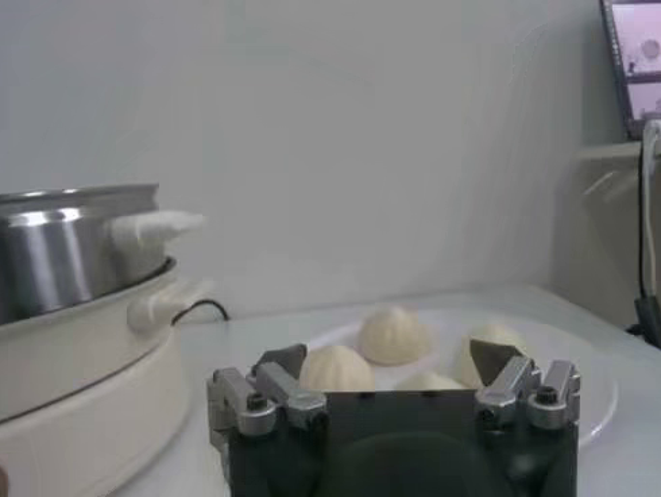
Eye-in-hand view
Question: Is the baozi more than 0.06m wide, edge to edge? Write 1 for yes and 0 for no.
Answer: 1

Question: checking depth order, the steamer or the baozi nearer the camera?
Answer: the steamer

